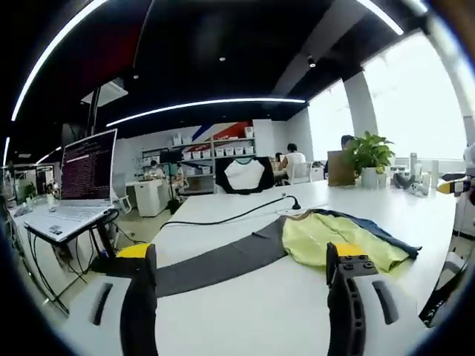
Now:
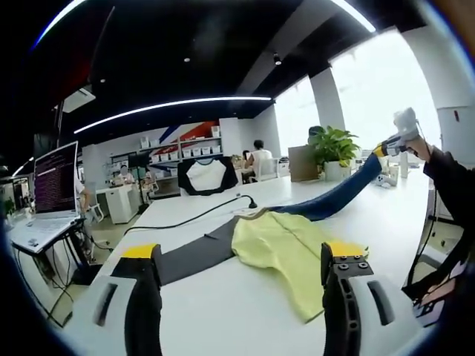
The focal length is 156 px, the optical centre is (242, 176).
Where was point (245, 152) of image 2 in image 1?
[278, 154]
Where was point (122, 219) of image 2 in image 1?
[150, 213]
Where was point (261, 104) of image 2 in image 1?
[295, 107]
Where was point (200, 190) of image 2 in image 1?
[238, 189]
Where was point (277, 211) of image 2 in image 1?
[321, 213]
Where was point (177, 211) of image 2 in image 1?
[218, 208]
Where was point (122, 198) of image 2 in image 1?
[152, 192]
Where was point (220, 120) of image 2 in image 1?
[254, 121]
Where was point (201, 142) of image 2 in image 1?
[234, 142]
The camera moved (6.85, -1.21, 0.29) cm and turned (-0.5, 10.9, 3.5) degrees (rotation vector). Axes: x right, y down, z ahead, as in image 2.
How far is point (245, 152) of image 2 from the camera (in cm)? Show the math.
Same point in image 1: (278, 154)
Lens distortion: small
With the camera's turn undone = (278, 154) rotated by (0.5, -10.9, -3.5) degrees = (246, 152)
Disparity in x = 246 - 245 = 1 px, too small to triangulate
Depth ~ 402.9 cm
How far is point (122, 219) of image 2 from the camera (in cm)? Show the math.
Same point in image 1: (150, 213)
Lens distortion: too large to triangulate
Depth ~ 250.2 cm
